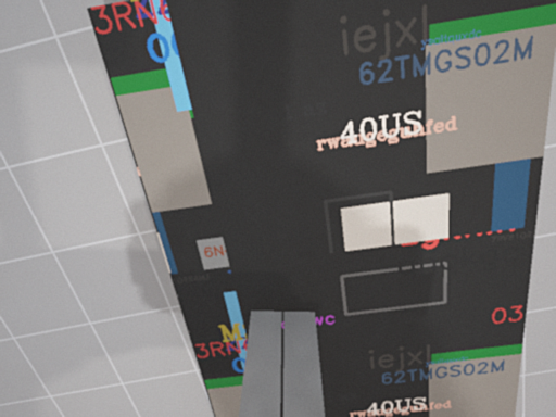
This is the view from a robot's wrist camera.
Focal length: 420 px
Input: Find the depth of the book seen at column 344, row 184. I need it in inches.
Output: Approximately 5.4 in.
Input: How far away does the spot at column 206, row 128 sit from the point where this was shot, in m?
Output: Approximately 0.130 m.
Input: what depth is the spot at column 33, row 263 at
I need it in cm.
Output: Approximately 17.1 cm.
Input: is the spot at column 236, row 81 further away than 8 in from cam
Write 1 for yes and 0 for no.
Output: 0
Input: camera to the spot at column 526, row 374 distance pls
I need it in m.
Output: Approximately 0.195 m.
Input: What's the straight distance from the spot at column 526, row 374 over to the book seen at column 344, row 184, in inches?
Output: Approximately 5.5 in.
